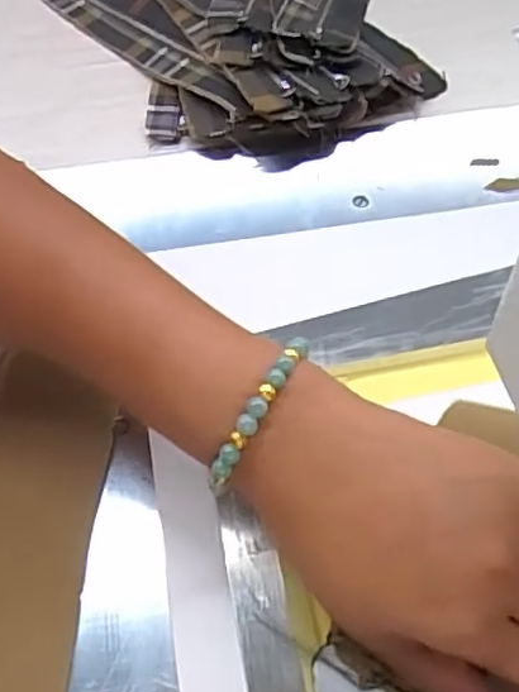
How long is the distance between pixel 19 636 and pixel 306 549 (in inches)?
4.84

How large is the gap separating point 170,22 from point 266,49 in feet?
0.331

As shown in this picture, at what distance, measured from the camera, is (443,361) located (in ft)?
1.214

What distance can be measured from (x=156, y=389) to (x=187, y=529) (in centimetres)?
7.1

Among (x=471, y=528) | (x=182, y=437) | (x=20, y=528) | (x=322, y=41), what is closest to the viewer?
(x=471, y=528)

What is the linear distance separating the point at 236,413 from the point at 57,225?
0.353ft

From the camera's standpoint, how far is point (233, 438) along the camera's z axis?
0.907 ft

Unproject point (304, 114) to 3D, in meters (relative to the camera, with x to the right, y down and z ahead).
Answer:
(0.027, -0.141, 0.448)

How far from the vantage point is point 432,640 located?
0.255 meters

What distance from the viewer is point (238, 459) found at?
0.280 metres

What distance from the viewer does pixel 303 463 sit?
0.276 metres

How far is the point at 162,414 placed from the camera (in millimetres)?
292

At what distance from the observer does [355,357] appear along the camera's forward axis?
0.374 metres

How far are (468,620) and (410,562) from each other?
0.078ft

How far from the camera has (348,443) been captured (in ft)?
0.909

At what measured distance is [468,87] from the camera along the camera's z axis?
0.503 m

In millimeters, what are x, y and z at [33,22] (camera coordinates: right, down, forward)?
(-181, -260, 578)

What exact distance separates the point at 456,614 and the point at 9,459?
203mm

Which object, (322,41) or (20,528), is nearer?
(20,528)

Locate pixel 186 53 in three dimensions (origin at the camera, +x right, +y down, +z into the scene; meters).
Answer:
(-0.050, -0.201, 0.499)

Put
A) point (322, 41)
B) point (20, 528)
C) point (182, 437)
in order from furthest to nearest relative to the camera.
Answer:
point (322, 41)
point (20, 528)
point (182, 437)

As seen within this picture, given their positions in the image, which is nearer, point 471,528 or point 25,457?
point 471,528

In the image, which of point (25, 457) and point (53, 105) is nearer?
point (25, 457)
